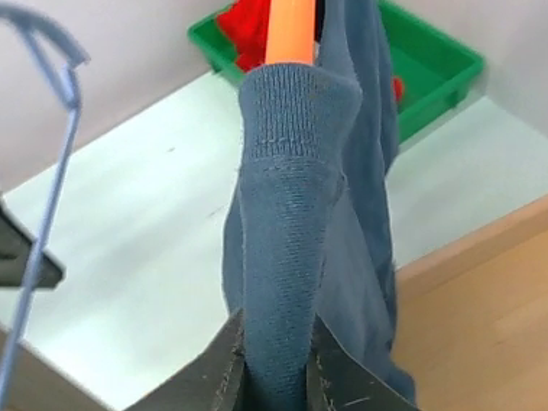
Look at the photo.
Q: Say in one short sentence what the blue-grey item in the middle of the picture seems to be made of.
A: It seems to be made of soft fabric.
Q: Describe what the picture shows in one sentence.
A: A dark gripper at the bottom edge is at a piece of blue-grey cloth with an orange object at its top, above a white surface with a green bin holding red items, a pale blue hanger-like loop on the left and a brown surface on the right.
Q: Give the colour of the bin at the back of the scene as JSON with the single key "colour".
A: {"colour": "green"}
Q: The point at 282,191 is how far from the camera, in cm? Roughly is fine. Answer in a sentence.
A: The point at 282,191 has a depth from the camera of 11cm.
